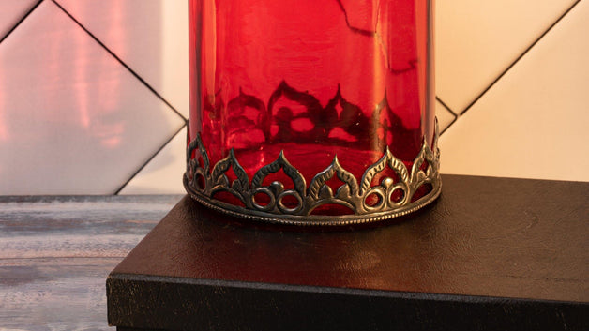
<question>How far is the red glass jar @ x=309, y=3 to the decorative metal band @ x=318, y=191, in mm? Roughly is fine.</question>
<answer>85</answer>
<question>Give an estimate of the overall length of the decorative metal band @ x=318, y=191. Use mm. Roughly is fine.</question>
<answer>115</answer>
